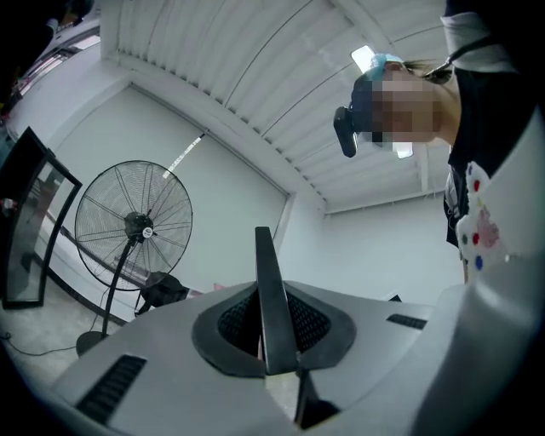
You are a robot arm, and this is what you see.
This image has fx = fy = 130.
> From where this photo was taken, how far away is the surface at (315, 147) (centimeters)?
171.0 cm
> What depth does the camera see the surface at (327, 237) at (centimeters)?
241.9 cm
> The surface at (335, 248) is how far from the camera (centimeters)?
217.8 cm
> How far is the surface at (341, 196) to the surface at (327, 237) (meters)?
0.872 m
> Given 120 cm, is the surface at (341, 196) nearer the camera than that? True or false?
false
